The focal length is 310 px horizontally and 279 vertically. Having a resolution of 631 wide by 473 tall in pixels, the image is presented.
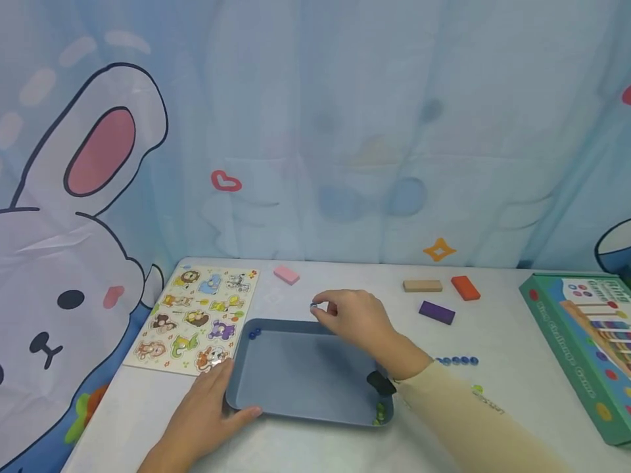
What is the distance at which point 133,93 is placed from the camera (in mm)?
503

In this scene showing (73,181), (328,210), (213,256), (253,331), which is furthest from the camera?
(213,256)

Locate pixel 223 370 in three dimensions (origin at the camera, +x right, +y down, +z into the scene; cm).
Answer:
(-16.1, 26.2, 53.2)

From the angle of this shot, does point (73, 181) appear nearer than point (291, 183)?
Yes

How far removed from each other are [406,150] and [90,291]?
2.059ft

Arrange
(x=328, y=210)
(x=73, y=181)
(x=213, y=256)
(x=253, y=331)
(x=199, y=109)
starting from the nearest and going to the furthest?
(x=73, y=181), (x=199, y=109), (x=253, y=331), (x=328, y=210), (x=213, y=256)

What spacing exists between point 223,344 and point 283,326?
131 millimetres

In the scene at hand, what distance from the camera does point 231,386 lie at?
56.7 cm

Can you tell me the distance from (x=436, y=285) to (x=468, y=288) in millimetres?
60

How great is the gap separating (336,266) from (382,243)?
0.128 meters

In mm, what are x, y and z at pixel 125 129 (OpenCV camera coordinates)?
(-330, -208, 504)

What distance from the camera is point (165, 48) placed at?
464mm

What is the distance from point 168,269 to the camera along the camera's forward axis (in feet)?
2.583

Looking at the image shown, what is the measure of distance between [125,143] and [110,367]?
483 mm

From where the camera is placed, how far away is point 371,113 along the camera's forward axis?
0.537 metres

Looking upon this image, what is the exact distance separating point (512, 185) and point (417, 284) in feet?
0.904

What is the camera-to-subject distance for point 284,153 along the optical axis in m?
0.605

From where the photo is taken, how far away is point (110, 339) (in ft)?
1.850

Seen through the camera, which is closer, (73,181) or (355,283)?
(73,181)

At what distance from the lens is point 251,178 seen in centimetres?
64.6

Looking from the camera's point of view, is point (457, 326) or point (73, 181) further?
point (457, 326)

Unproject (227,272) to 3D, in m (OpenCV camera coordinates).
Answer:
(-0.225, 0.102, 0.779)

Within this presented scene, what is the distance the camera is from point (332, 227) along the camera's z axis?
737 millimetres
